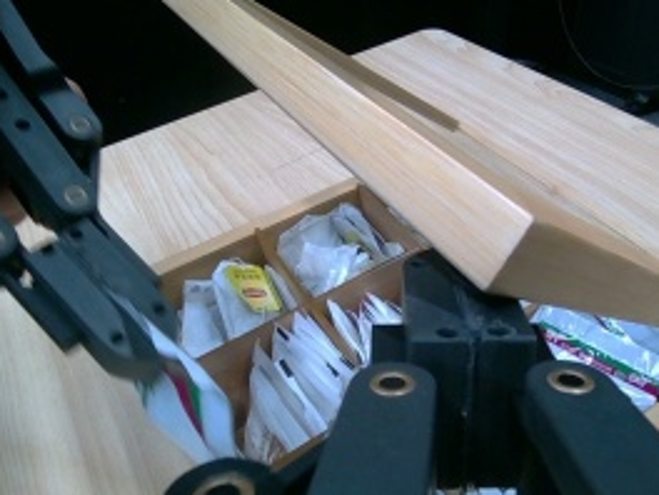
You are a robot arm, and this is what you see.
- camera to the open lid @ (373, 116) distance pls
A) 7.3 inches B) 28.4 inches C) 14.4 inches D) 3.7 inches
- D
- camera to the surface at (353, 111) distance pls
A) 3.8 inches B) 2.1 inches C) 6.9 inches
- A
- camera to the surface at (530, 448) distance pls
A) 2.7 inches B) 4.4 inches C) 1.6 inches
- A
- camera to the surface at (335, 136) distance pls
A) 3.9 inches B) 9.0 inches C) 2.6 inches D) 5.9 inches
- A
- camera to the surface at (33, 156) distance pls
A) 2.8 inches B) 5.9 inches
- B
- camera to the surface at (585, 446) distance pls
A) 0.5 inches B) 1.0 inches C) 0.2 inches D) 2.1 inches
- D
